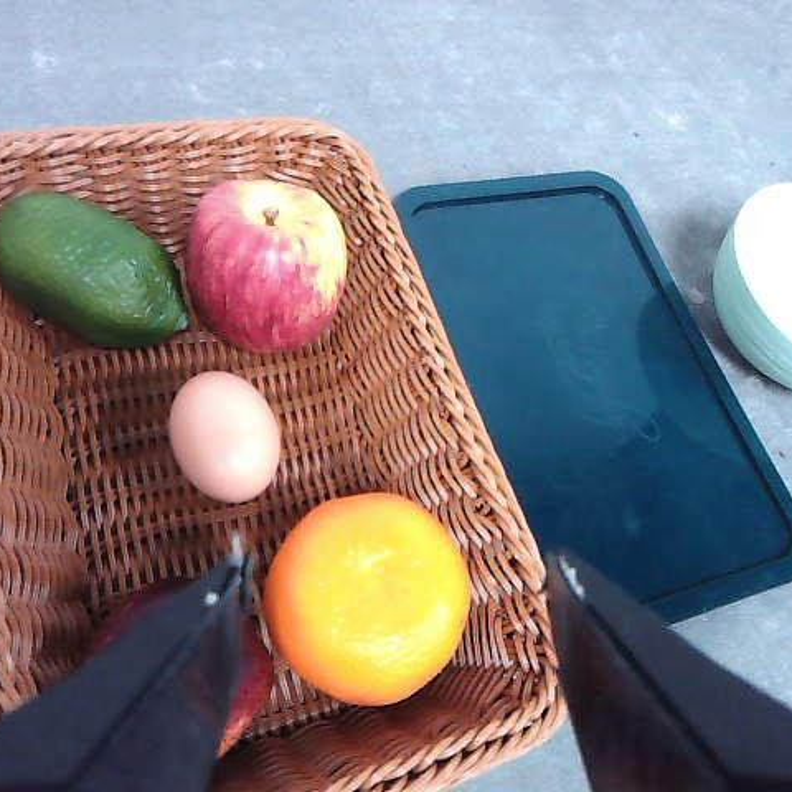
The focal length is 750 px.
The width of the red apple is 0.07 m.
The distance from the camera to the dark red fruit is 0.25 m.
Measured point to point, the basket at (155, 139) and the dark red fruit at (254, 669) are 0.24 m apart.
